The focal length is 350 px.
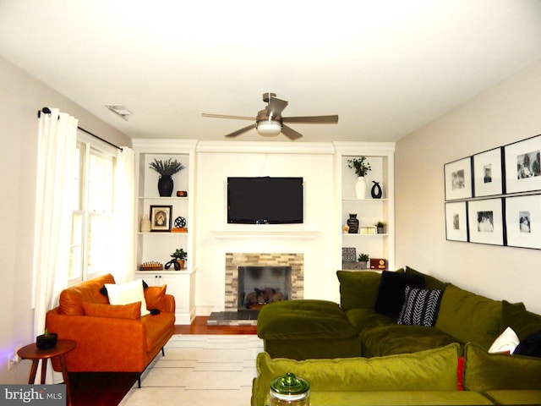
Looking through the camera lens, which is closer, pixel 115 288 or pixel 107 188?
pixel 115 288

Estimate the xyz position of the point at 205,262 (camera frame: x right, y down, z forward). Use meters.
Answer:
(-1.01, 0.93, 5.54)

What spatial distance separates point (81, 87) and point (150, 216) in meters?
2.57

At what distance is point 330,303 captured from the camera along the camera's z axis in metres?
4.17

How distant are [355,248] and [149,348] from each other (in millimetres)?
3552

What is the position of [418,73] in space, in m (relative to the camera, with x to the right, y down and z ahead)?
(1.21, -1.06, 2.89)

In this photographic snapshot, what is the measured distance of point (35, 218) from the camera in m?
3.06

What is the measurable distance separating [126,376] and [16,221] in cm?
171

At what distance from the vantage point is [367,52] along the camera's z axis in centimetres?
253

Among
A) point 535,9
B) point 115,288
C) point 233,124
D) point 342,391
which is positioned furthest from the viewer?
point 233,124

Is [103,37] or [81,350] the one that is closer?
[103,37]

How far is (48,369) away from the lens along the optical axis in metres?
3.08

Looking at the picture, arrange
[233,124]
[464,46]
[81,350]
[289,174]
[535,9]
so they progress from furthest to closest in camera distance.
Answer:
[289,174]
[233,124]
[81,350]
[464,46]
[535,9]

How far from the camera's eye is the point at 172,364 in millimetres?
3637

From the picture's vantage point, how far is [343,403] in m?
1.20

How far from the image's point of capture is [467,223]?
3.55 m

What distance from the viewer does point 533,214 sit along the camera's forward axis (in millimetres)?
2676

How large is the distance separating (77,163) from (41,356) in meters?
2.14

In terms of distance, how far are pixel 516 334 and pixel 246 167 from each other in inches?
163

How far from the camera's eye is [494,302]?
2697 mm

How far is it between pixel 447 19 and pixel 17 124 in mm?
3208

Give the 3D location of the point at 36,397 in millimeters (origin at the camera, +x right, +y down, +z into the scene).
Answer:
(-1575, 1313, 2389)

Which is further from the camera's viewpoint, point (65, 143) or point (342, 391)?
point (65, 143)
